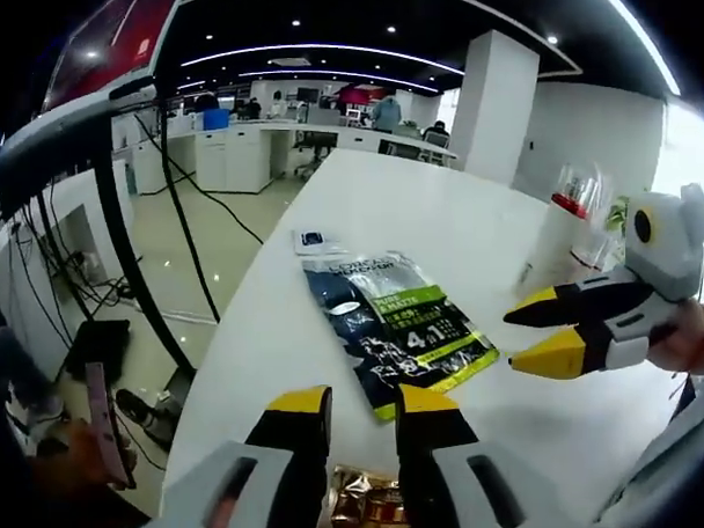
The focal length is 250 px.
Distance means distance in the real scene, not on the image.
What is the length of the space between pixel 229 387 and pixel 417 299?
16.2 centimetres

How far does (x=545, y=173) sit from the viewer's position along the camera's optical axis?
214.0cm

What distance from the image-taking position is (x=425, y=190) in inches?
20.32

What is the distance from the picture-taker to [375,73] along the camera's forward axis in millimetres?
4078

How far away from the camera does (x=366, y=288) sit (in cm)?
20.8

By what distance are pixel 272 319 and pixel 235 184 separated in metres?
2.512

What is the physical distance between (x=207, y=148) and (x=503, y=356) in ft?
8.960

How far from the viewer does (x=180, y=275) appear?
1.235 meters

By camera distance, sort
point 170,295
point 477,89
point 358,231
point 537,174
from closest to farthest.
point 358,231, point 170,295, point 477,89, point 537,174

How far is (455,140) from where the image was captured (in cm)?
247.8

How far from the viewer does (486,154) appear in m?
2.167

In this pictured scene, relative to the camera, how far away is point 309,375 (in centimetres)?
13.4

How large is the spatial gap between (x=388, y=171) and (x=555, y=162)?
9.289 ft

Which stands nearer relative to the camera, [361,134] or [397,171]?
[397,171]

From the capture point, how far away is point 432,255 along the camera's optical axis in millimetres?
274

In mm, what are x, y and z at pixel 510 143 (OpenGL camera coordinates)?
(1716, 1355, -2034)

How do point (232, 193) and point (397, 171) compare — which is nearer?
point (397, 171)

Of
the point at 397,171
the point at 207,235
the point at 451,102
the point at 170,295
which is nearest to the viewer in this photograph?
the point at 397,171

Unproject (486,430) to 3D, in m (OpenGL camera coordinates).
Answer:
(0.083, -0.102, -0.108)

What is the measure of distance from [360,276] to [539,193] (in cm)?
323.0

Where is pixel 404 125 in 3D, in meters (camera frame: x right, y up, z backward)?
(0.726, 1.959, -3.004)

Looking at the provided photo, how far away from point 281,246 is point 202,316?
1.055 m

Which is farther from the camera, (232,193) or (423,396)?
(232,193)
